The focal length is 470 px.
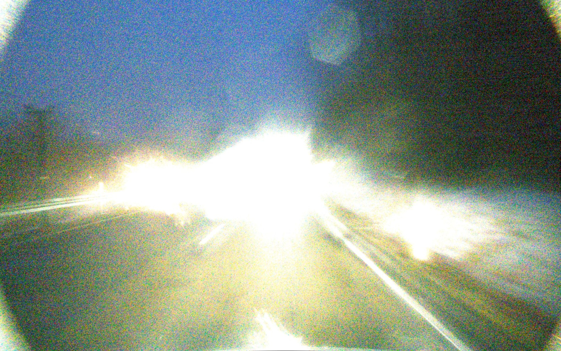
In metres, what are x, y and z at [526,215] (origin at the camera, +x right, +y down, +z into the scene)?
(4.47, 0.75, 8.71)

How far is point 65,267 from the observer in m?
7.64

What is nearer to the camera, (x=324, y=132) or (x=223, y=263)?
(x=223, y=263)

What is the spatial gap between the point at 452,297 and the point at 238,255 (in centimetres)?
434

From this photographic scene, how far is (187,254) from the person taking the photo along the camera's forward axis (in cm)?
898

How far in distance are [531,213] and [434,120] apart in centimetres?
1181

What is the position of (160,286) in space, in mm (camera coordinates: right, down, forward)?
(-1718, 1495, 6527)

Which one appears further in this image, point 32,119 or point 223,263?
point 32,119

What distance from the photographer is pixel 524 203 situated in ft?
30.8

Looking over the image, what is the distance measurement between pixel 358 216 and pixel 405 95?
8.95 meters

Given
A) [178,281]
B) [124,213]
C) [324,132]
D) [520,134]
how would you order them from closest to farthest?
[178,281]
[520,134]
[124,213]
[324,132]

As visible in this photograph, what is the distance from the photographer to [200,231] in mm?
12576

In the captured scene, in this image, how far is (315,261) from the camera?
27.8ft

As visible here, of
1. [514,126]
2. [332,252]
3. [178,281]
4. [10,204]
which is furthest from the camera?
[514,126]

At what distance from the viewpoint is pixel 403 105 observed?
25018 mm

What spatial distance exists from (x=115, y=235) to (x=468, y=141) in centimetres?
1110

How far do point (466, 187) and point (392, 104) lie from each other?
13.7m

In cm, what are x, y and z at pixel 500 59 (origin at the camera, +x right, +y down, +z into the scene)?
(620, -311, 1360)

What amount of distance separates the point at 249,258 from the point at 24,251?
437cm

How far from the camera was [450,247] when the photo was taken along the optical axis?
30.0 feet

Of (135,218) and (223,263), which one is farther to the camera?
(135,218)

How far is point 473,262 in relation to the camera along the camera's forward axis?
8.09 m

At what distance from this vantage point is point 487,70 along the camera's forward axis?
1382cm
